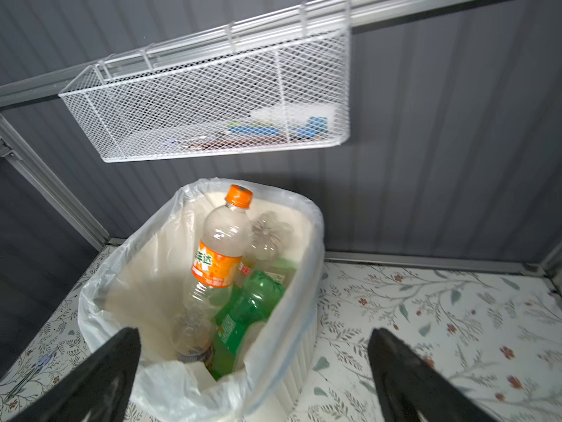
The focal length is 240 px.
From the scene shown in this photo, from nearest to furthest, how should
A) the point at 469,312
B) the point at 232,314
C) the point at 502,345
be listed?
the point at 232,314 < the point at 502,345 < the point at 469,312

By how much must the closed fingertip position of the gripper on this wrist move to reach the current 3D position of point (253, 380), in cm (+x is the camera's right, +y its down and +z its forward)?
(-0.9, 6.7, 7.9)

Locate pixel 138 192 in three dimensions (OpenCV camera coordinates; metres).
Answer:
(-0.391, -0.047, 0.604)

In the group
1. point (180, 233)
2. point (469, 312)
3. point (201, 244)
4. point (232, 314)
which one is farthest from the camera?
point (469, 312)

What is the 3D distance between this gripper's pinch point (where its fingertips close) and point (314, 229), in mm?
182

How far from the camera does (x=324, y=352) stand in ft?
1.479

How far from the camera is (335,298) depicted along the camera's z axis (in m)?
0.517

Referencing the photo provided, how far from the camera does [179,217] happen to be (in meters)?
0.348

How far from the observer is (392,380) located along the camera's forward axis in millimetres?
88

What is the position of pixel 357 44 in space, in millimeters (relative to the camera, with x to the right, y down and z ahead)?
(99, -206, 321)

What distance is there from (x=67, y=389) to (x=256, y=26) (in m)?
0.362

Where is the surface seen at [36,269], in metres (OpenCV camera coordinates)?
(-0.704, 0.160, 0.608)

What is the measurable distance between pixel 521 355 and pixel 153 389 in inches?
20.98

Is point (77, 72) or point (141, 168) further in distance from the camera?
point (141, 168)

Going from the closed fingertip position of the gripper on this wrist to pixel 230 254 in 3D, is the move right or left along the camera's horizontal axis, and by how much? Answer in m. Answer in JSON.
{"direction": "left", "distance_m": 0.047}

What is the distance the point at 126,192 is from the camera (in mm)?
612

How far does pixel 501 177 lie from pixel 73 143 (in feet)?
2.863

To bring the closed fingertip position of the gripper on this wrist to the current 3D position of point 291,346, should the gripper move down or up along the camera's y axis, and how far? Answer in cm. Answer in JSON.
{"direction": "down", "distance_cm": 6.3}

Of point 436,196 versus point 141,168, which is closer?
point 436,196

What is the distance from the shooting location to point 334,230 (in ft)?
1.866

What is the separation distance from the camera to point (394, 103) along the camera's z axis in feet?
1.194

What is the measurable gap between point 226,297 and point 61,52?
50.1 centimetres

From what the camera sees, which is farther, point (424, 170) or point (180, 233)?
point (424, 170)

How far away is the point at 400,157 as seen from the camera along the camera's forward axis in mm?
421

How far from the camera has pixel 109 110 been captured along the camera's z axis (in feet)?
0.970

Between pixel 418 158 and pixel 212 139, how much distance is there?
336 millimetres

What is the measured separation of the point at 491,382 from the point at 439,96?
0.403 metres
